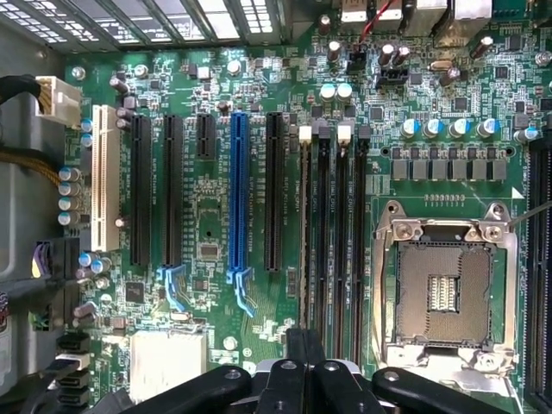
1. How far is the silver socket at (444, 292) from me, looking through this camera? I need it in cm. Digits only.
18.9
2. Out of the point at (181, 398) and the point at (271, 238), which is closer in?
point at (181, 398)
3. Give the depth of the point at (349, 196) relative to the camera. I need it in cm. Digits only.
19.5
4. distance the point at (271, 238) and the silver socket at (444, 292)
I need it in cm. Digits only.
10.2
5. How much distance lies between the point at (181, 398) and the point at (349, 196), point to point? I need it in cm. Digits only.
14.2
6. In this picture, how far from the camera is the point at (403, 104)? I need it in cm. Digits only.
19.2
